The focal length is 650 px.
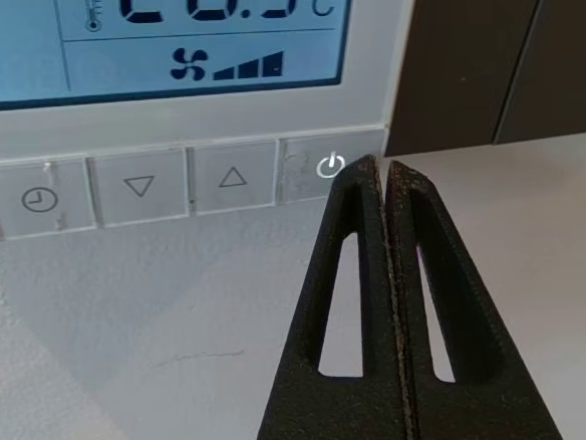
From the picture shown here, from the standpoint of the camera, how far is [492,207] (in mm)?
169

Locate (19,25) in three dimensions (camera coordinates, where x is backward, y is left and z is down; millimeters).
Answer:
(-90, 37, -27)

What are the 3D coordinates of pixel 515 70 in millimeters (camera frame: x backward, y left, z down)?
(-128, -45, -30)

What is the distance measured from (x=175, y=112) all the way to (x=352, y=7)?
33mm

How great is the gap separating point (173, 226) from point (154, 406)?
5.9 cm

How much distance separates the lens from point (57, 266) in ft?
0.453

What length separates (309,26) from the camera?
10.2cm

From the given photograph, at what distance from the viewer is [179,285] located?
0.498ft

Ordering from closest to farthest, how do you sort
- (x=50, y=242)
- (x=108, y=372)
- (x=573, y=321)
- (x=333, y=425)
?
(x=333, y=425) < (x=50, y=242) < (x=108, y=372) < (x=573, y=321)

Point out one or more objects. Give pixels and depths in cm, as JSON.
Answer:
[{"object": "power button", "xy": [314, 172], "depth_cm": 11.9}]

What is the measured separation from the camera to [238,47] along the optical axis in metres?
0.101

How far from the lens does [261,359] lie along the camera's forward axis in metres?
0.176

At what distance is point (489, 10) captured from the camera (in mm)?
116

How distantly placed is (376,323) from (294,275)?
0.072 m

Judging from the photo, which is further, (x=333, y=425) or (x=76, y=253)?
(x=76, y=253)

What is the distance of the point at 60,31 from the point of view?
3.64 inches

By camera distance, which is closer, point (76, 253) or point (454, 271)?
point (454, 271)
